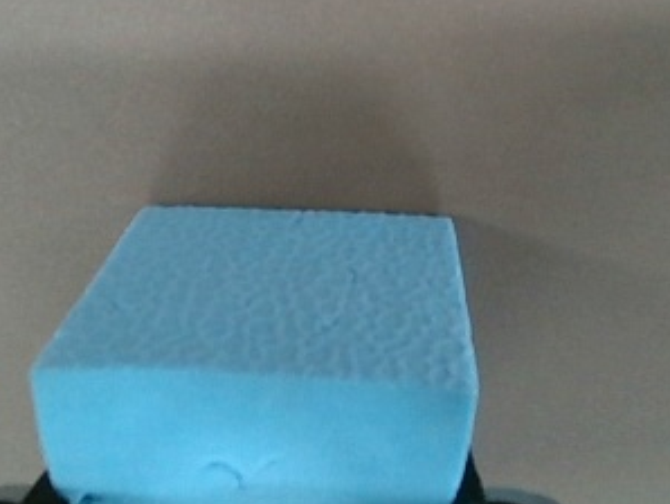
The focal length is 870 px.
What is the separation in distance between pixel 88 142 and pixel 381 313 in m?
0.070

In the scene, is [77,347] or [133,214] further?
[133,214]

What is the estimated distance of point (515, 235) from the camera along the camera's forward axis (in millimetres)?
169

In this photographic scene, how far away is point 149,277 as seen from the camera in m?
0.139

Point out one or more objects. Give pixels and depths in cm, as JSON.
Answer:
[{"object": "light blue block", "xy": [257, 374], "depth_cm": 11.4}]

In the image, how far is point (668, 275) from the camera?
17.1cm

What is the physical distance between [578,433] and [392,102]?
0.259 feet

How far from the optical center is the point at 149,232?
0.156 m

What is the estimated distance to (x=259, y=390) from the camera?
0.115 m

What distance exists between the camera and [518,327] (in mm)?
176

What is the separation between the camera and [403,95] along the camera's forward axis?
0.159m

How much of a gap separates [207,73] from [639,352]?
10.1 centimetres

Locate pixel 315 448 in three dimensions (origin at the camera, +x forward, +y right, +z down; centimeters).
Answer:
(11.8, -0.3, 2.5)

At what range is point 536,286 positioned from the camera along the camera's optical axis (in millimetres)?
172

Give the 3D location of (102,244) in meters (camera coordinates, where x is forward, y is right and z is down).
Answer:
(0.171, -0.046, -0.002)

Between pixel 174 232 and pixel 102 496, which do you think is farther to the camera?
pixel 174 232

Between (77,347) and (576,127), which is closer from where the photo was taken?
(77,347)

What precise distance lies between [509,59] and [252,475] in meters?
0.085
